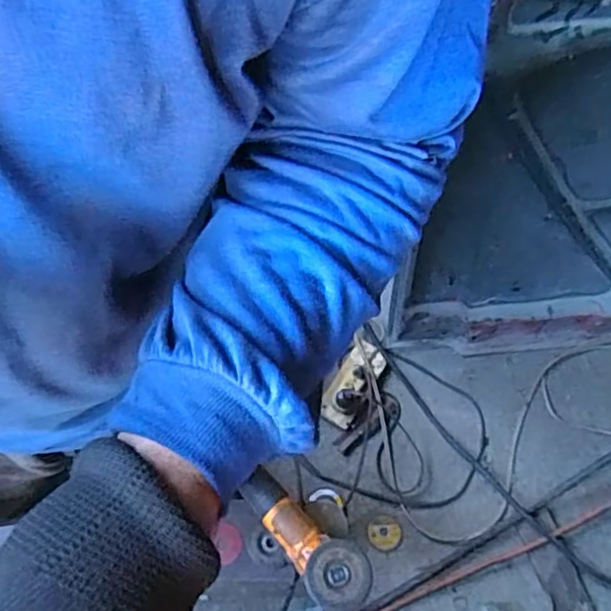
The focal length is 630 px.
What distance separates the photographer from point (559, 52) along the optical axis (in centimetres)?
90.0

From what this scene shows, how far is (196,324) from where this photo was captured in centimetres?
26.1

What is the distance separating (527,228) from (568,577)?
693mm

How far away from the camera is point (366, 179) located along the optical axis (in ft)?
1.020

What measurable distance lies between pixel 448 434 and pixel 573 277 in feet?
1.438

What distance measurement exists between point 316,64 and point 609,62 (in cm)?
83.3

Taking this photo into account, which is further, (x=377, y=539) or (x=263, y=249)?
(x=377, y=539)

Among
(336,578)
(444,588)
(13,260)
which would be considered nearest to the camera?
(13,260)

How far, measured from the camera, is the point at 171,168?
0.887ft

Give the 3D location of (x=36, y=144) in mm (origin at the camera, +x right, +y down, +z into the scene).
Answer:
(-101, -60, 233)

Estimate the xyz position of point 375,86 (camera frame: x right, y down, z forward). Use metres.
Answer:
(0.032, -0.099, 0.280)

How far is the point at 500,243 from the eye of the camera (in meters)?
1.243

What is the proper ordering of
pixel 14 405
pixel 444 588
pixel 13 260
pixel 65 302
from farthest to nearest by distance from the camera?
pixel 444 588 > pixel 14 405 > pixel 65 302 > pixel 13 260

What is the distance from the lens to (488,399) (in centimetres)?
143.3

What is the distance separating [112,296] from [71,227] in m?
0.051

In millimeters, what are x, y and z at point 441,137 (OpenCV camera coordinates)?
(73, -90, 334)

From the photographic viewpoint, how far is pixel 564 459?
4.552ft

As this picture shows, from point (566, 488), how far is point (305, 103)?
4.250 ft

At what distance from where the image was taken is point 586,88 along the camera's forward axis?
963mm

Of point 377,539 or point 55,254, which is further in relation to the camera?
point 377,539

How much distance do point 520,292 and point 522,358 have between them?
0.656ft

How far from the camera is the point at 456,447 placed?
137.1cm

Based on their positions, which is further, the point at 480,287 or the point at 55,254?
the point at 480,287
